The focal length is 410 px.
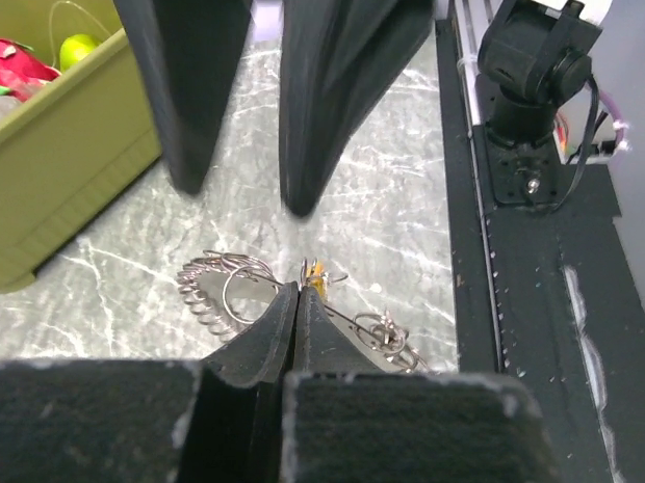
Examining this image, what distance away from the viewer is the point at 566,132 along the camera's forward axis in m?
0.450

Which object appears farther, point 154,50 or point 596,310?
point 596,310

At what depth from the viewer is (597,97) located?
36.2 centimetres

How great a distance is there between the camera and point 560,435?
305 mm

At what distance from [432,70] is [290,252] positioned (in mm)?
320

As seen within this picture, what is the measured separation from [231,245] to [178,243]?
6.6 cm

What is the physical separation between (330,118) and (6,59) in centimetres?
50.4

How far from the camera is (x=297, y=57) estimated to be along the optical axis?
9.5cm

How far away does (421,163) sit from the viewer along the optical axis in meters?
0.464

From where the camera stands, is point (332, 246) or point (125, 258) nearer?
point (332, 246)

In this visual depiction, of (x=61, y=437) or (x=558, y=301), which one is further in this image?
(x=558, y=301)

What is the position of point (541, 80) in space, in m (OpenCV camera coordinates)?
(0.185, -0.136, 0.344)

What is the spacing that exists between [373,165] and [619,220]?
0.815ft

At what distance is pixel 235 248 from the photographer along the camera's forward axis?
447 mm

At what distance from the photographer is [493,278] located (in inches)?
14.96

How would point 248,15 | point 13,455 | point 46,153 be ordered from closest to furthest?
point 13,455 < point 248,15 < point 46,153

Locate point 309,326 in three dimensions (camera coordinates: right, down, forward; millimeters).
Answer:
(-3, 21, 102)

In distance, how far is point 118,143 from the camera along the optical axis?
18.08 inches

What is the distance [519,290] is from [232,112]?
427 mm

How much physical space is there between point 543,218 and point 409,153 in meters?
0.160

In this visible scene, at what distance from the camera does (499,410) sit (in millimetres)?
31

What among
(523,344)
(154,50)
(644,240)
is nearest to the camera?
(154,50)

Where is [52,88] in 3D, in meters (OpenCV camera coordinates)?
(-0.247, -0.140, 0.367)
